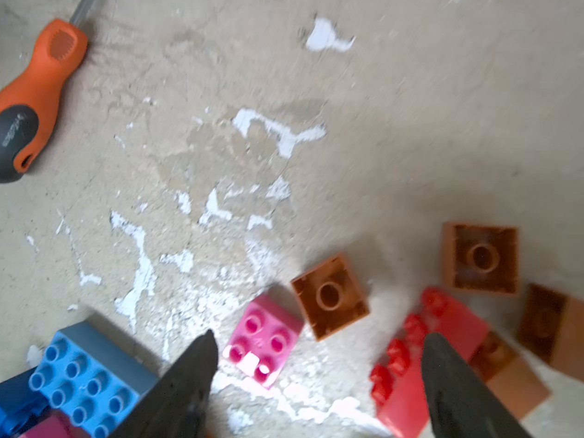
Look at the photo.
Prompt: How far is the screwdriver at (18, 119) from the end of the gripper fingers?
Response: 23.1 centimetres

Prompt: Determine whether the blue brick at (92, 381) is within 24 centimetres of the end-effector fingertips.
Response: yes

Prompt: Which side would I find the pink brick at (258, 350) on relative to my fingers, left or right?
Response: left

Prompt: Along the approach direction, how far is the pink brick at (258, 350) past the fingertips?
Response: 4.7 centimetres

